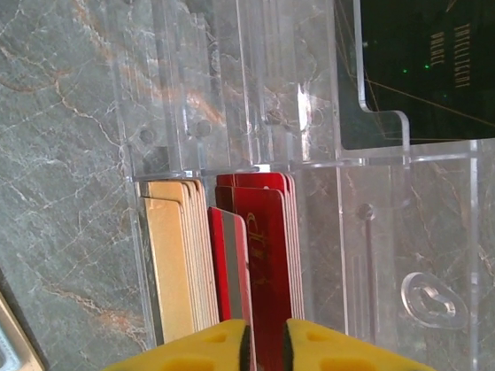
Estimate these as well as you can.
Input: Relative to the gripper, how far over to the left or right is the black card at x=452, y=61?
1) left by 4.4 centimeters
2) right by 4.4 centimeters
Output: 2
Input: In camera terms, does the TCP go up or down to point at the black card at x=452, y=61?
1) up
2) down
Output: 1
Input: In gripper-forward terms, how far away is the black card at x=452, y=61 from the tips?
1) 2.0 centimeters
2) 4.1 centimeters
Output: 1
